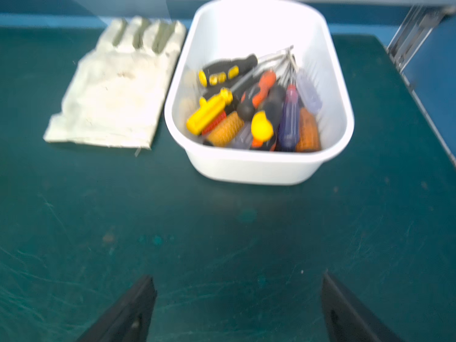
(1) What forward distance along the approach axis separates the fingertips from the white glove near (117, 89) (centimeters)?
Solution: About 23.6cm, forward only.
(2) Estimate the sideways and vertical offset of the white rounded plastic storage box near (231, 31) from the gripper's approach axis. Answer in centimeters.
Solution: The gripper should go 0.7cm left and 13.3cm up.
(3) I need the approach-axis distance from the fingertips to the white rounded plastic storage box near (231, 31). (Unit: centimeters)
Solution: 29.3cm in the pointing direction.
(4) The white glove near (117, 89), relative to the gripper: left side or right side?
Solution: I'm going with left.
